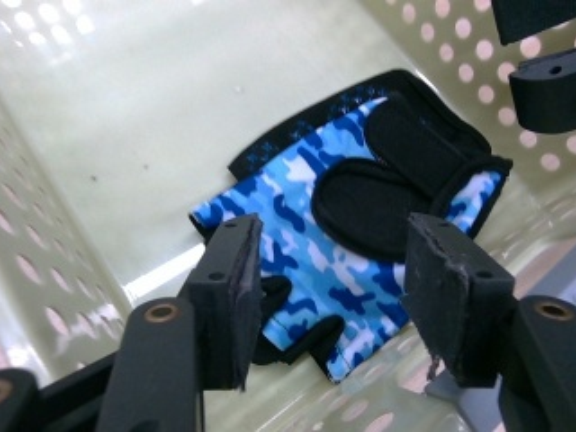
What is the distance between the camera and the surface at x=256, y=357? Roughly is fine.
15cm.
Work out how far the surface at x=38, y=40 is from the surface at x=132, y=179. Roughly is fine.
9cm.
How much distance separates the camera from the surface at x=384, y=56? Roughly is fine.
22cm.
